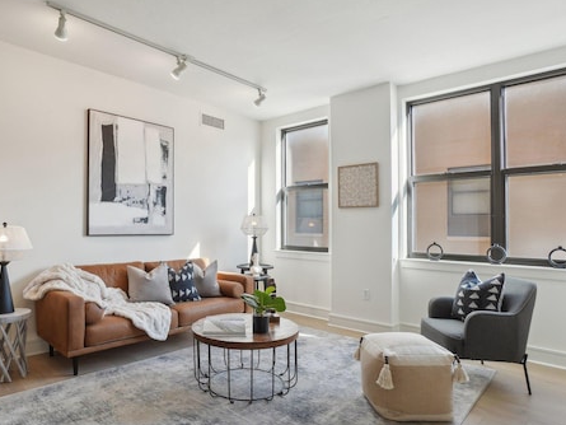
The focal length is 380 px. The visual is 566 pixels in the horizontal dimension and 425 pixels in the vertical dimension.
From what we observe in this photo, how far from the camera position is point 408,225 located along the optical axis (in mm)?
4602

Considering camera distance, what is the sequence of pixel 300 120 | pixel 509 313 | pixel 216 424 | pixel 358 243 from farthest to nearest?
pixel 300 120
pixel 358 243
pixel 509 313
pixel 216 424

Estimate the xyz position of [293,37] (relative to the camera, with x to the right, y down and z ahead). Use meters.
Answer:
(0.07, -1.50, 3.39)

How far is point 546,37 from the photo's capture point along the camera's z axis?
3.54m

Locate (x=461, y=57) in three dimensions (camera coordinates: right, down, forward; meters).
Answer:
(1.68, -1.46, 3.90)

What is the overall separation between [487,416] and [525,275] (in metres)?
1.69

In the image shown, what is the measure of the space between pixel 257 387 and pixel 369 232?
7.88ft

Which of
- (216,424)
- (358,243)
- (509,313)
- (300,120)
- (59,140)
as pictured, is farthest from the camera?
(300,120)

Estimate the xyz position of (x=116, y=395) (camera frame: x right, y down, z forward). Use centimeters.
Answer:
(-119, 130, 252)

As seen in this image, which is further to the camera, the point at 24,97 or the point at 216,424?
the point at 24,97

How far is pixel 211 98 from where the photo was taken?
486 centimetres

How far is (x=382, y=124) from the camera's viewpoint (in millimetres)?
4496

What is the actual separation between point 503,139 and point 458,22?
138 centimetres

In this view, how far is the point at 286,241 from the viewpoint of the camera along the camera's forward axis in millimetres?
5683

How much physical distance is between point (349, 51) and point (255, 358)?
2.98 metres

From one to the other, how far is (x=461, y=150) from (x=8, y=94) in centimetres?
451

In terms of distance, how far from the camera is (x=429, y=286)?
4.26 metres

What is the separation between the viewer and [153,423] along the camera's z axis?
218 cm

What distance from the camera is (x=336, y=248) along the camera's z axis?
4811 millimetres

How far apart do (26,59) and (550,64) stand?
4.80 meters

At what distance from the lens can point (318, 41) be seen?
11.4 ft

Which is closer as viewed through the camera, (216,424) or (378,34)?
(216,424)

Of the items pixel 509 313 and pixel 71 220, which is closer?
pixel 509 313
